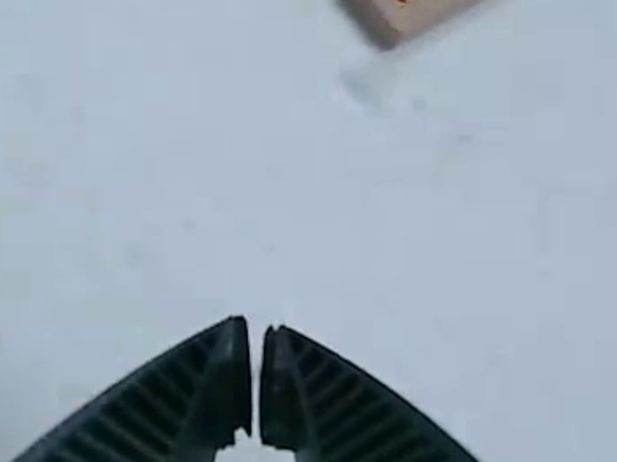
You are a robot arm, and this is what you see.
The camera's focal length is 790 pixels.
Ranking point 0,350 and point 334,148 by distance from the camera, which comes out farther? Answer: point 334,148
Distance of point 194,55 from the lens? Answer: 0.225 meters.
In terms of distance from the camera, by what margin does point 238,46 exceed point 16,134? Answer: That's about 0.038 meters.
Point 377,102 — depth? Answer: The camera is 0.245 meters from point 377,102.
